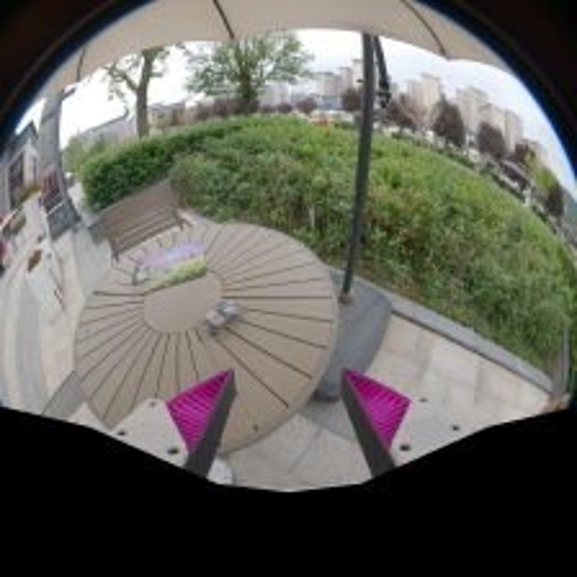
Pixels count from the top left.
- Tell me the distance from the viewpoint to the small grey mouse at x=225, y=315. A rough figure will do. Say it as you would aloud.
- Twenty inches.
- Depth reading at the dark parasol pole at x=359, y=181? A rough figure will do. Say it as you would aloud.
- Thirty-four inches.
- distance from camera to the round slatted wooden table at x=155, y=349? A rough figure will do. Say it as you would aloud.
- Eighteen inches.
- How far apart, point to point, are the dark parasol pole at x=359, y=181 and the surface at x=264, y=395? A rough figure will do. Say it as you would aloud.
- Thirty-five inches.
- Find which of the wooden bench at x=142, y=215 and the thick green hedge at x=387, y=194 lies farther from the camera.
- The thick green hedge.
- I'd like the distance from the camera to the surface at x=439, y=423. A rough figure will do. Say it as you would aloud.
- Three inches.
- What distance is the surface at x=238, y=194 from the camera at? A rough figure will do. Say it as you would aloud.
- Ninety-three inches.
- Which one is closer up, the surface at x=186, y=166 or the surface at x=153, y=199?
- The surface at x=153, y=199.
